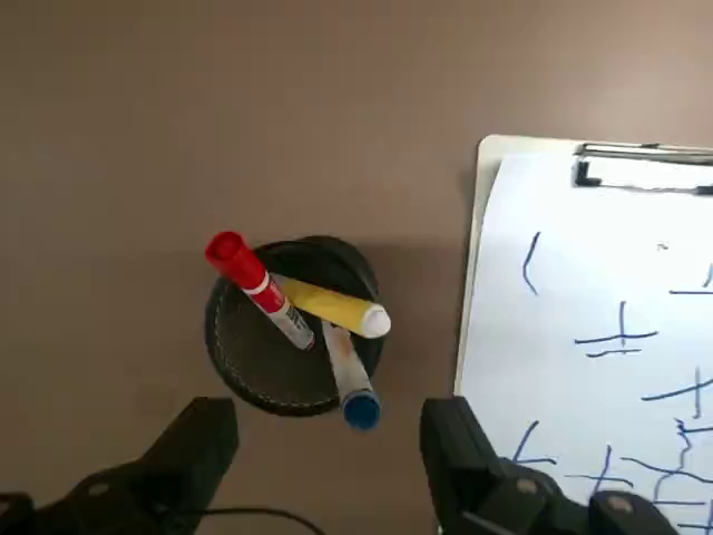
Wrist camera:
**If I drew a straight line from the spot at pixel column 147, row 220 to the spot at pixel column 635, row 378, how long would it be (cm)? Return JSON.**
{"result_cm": 36.7}

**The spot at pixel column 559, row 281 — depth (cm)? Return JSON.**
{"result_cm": 29.8}

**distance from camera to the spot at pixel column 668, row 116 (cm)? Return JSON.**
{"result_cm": 28.1}

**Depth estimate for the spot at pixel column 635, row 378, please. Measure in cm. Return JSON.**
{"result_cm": 30.6}

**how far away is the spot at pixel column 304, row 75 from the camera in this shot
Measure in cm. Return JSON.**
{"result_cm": 28.8}

